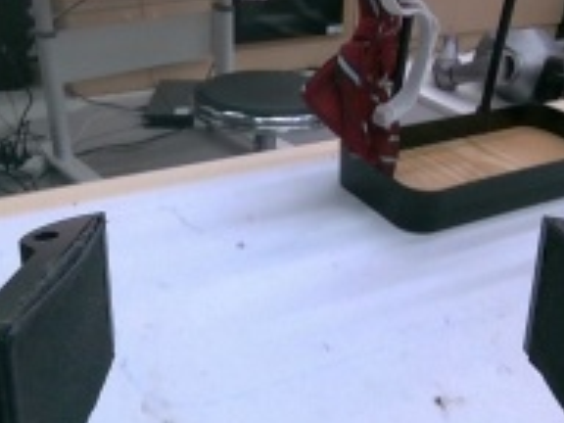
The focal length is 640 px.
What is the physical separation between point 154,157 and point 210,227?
171.9 cm

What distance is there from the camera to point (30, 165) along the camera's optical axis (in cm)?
192.2

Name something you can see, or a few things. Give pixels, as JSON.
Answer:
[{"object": "white hanger", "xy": [421, 33]}]

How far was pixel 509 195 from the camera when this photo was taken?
0.42 meters

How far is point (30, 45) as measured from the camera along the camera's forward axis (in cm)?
254.3

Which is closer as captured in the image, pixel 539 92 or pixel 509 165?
pixel 509 165

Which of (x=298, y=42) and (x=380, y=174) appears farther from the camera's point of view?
(x=298, y=42)

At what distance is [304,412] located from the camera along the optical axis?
26.7cm

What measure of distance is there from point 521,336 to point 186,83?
2413 millimetres

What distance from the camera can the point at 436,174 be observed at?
0.46 metres

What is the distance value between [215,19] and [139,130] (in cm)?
49.0

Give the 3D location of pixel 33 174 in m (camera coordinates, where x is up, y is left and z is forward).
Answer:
(0.109, 0.740, 1.876)

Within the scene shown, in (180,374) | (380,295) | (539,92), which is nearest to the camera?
(180,374)

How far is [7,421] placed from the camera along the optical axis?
0.07 metres

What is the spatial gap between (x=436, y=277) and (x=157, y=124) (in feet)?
6.76

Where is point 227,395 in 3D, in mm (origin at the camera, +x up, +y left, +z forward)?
(-80, 24, 274)

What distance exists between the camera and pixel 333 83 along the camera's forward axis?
1.190 feet

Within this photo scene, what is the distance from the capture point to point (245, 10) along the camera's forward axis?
109.26 inches
